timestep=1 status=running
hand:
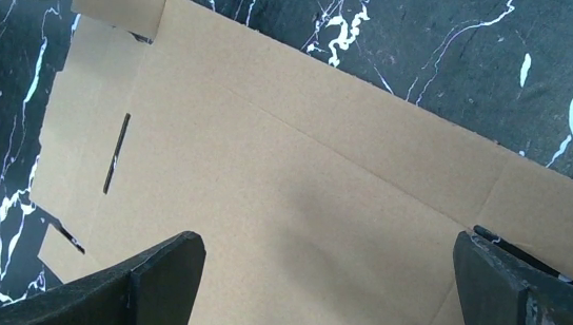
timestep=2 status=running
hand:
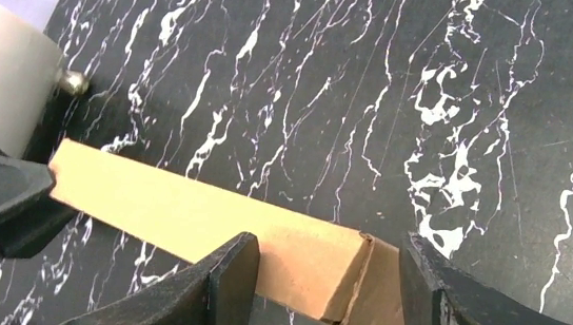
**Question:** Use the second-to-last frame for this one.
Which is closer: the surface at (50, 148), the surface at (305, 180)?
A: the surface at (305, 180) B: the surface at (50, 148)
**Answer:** A

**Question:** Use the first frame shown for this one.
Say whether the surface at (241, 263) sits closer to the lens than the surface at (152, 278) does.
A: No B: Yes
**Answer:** A

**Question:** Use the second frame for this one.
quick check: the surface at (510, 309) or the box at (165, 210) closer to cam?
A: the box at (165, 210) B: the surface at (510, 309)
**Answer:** B

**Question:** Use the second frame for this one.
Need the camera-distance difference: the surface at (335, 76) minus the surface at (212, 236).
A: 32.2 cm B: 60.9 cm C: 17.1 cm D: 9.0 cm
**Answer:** C

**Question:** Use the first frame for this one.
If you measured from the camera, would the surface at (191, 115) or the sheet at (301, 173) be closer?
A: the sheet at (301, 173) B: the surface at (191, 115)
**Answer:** A

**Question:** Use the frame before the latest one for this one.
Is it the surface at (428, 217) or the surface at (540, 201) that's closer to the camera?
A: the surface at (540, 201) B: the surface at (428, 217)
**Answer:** A

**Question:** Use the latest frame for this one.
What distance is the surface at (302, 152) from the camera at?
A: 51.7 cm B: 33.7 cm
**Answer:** B

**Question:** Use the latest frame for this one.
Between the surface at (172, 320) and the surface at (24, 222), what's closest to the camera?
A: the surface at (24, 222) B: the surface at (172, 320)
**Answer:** B

